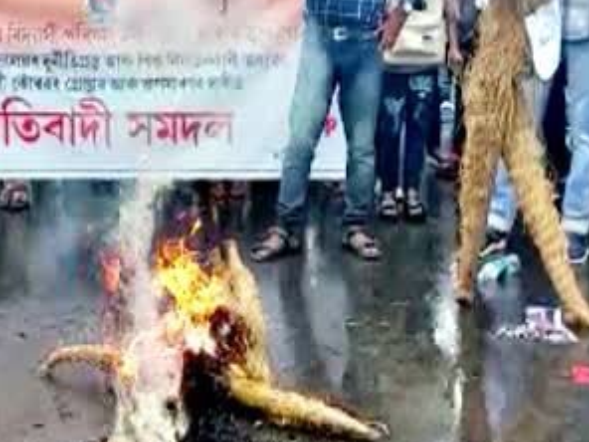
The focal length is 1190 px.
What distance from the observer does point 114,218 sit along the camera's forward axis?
7.46m

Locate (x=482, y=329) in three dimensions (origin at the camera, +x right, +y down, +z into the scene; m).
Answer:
(0.78, 0.45, 5.19)

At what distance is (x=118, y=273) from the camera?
5.71 m

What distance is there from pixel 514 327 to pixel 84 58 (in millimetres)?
3372

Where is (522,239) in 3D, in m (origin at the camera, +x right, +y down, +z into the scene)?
(1.22, 0.10, 6.70)

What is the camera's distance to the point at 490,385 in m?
4.54

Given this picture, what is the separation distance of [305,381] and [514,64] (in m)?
1.68

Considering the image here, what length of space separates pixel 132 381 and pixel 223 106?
3.95 meters

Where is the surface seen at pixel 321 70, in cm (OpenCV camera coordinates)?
(14, -79, 635)

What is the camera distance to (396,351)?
4.91 metres

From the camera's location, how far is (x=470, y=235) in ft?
18.0

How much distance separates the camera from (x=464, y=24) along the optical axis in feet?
18.3

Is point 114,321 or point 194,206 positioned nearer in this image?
point 114,321

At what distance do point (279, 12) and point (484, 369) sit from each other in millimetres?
3256

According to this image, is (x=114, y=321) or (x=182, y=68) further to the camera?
(x=182, y=68)

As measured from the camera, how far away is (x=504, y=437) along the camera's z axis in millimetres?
4071

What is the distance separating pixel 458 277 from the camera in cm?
554

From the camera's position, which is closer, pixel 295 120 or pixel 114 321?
pixel 114 321

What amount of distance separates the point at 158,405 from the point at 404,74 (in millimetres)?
4068

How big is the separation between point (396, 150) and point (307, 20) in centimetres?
126

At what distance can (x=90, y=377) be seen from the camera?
4.58m
